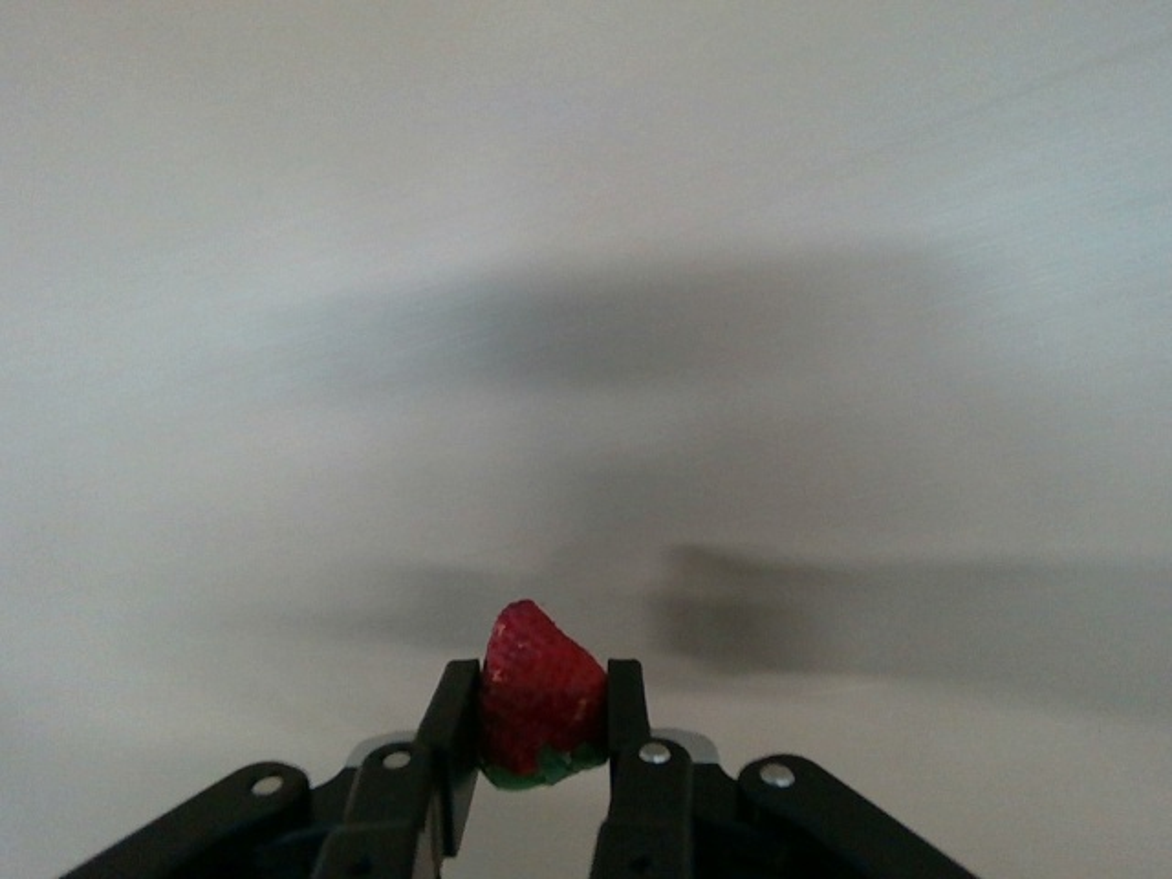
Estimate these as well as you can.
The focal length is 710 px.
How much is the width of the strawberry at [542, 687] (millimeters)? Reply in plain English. The strawberry at [542, 687] is approximately 26 mm in width.
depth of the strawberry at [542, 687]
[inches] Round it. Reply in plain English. From the lens, the strawberry at [542, 687] is about 6 in away.
